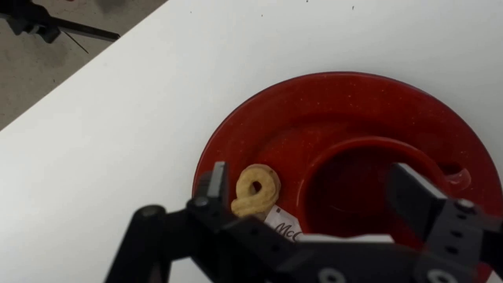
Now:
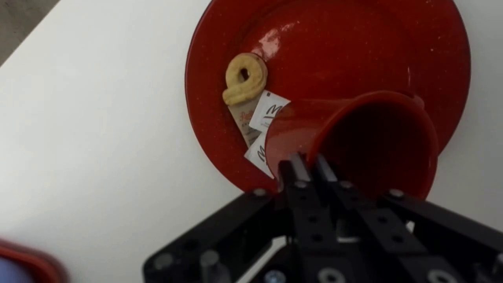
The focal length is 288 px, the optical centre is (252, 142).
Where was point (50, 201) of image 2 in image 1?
[32, 269]
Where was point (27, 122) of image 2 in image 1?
[23, 185]
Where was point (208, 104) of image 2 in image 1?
hidden
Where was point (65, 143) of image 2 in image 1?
[58, 212]
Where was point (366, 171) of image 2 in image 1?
out of view
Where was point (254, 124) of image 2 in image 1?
hidden
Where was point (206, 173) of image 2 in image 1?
hidden
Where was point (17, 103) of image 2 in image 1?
[15, 166]
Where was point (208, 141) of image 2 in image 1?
hidden
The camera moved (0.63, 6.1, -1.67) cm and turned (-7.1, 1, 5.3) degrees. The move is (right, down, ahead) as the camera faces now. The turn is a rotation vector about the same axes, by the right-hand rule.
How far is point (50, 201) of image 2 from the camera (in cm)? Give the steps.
Same point in image 1: (32, 269)
Lens distortion: small
Without the rotation = (32, 269) rotated by (7.1, -1, -5.3) degrees = (46, 249)
Shift in y = 249 - 201 = 48 px
Pixels from centre = 249 - 142 = 107 px
Depth = (focal length * move down - pixels from centre * move ahead) / shift = (288 * 6.1 - 107 * (-1.67)) / 48 = (1756.8 - (-178.69)) / 48 = 1935.49 / 48 = 40.3 cm
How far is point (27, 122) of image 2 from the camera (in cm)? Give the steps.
Same point in image 1: (23, 185)
Lens distortion: small
Without the rotation = (23, 185) rotated by (7.1, -1, -5.3) degrees = (22, 170)
Shift in y = 170 - 122 = 48 px
Pixels from centre = 170 - 142 = 28 px
Depth = (focal length * move down - pixels from centre * move ahead) / shift = (288 * 6.1 - 28 * (-1.67)) / 48 = (1756.8 - (-46.76)) / 48 = 1803.56 / 48 = 37.6 cm
